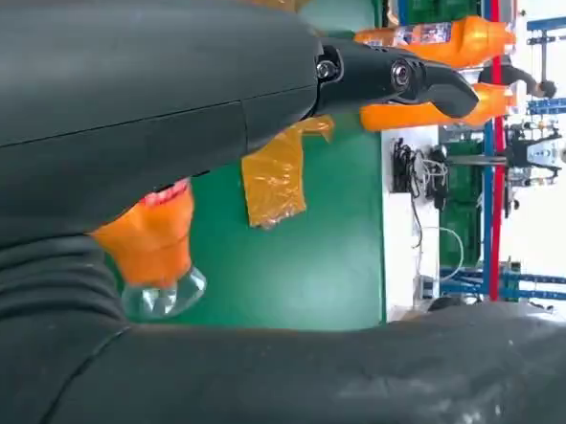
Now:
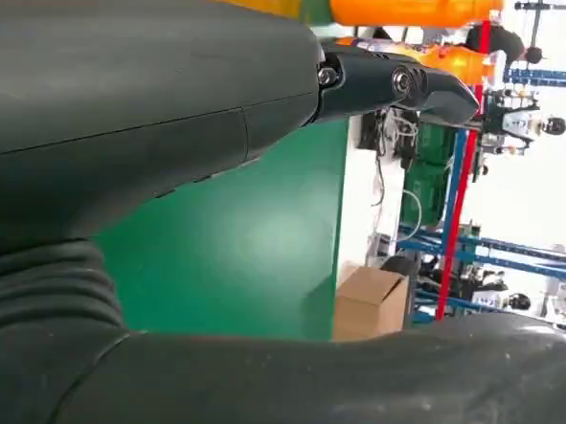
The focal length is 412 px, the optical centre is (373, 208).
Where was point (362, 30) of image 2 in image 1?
hidden
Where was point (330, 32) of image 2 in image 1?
hidden
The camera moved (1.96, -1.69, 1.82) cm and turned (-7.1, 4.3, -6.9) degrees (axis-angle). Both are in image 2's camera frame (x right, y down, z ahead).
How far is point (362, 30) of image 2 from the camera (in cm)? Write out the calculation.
Match in image 1: hidden, so can't triangulate
Estimated depth ~ 87.7 cm
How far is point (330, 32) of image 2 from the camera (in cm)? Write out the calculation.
Match in image 1: hidden, so can't triangulate
Estimated depth ~ 78.6 cm
